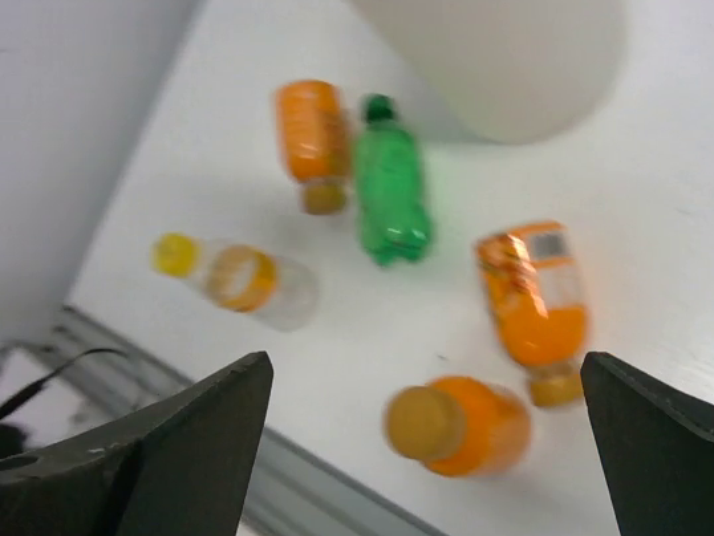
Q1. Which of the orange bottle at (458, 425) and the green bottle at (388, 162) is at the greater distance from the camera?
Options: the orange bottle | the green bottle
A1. the green bottle

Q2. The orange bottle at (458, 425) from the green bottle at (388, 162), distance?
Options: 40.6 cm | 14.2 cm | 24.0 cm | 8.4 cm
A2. 24.0 cm

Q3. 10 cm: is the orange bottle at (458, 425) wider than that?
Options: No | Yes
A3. No

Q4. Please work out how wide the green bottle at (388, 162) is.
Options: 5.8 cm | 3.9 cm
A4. 5.8 cm

